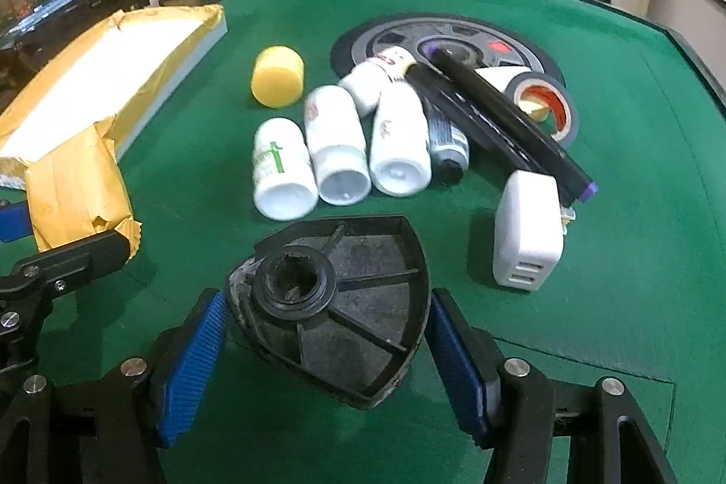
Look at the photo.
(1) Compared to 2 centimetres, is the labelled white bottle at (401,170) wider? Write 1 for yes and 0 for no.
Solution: 1
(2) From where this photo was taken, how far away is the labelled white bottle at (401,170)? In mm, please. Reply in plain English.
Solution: The labelled white bottle at (401,170) lies at roughly 194 millimetres from the camera.
